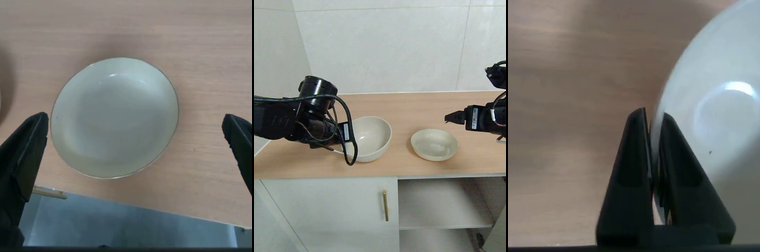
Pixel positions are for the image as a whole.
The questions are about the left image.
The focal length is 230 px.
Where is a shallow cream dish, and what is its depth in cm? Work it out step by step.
Pixel: (115, 117)
Edge pixels: (86, 175), (142, 61)
Size in pixels = sqrt((142 - 86)^2 + (175 - 61)^2) = 127 px
Real size ≈ 14.5 cm
Distance from the camera = focal length * real size / size in pixels = 230 * 14.5 / 127 = 26.3 cm
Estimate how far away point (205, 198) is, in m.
0.225
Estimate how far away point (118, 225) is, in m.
0.920
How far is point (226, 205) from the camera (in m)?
0.219
